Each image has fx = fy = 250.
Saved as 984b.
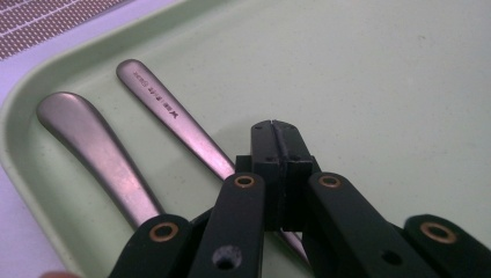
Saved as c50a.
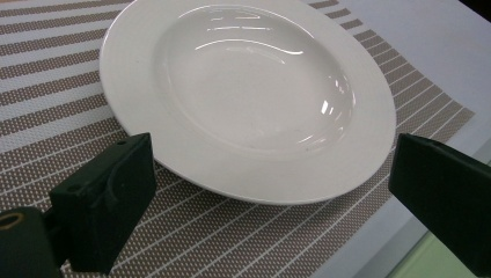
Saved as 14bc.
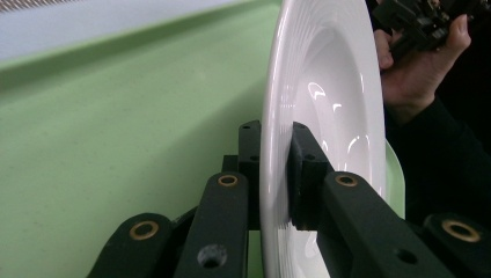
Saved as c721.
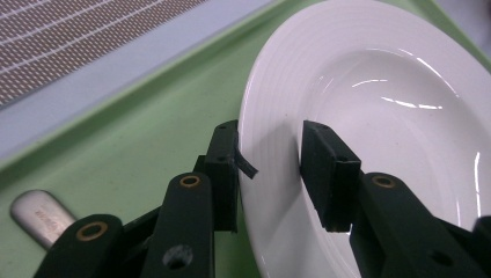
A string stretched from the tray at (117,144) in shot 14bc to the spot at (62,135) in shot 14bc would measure 2.0 centimeters.
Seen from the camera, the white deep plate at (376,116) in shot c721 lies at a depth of 15.2 centimeters.
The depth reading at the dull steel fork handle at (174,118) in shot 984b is 11.1 centimeters.
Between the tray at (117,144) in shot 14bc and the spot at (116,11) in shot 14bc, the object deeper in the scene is the spot at (116,11) in shot 14bc.
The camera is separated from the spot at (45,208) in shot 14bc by 8.7 centimeters.
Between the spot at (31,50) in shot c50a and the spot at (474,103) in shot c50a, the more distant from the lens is the spot at (474,103) in shot c50a.
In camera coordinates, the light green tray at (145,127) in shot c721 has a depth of 11.7 centimeters.
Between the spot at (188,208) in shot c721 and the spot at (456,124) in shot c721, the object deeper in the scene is the spot at (456,124) in shot c721.
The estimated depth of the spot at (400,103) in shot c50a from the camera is 25.3 centimeters.
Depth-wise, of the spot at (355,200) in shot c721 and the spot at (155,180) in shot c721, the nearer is the spot at (355,200) in shot c721.
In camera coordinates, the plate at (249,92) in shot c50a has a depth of 20.3 centimeters.
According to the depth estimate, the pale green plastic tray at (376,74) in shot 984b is 14.1 centimeters from the camera.
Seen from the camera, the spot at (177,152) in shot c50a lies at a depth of 13.1 centimeters.
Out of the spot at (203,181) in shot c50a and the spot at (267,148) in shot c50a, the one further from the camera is the spot at (267,148) in shot c50a.
